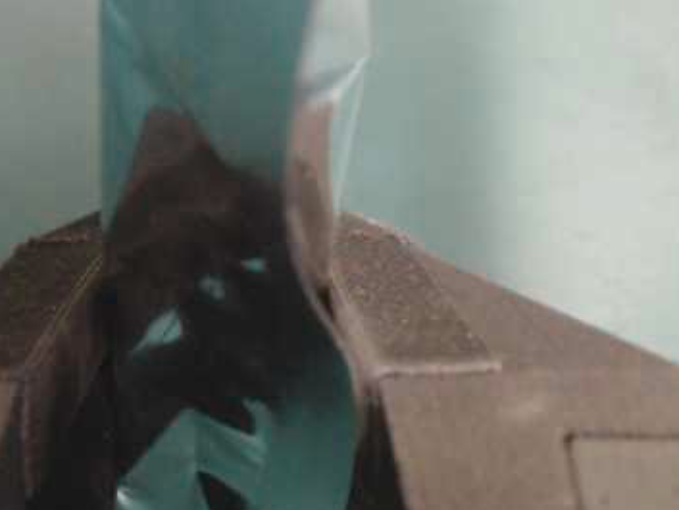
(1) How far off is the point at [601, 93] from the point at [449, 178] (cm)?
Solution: 3.0 cm
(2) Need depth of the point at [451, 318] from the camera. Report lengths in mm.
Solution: 111 mm
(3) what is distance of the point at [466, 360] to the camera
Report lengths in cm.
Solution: 10.2 cm
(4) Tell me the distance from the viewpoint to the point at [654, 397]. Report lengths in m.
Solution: 0.096 m
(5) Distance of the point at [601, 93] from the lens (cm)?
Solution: 20.5 cm
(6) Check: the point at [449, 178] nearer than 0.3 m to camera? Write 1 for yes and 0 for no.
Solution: 1
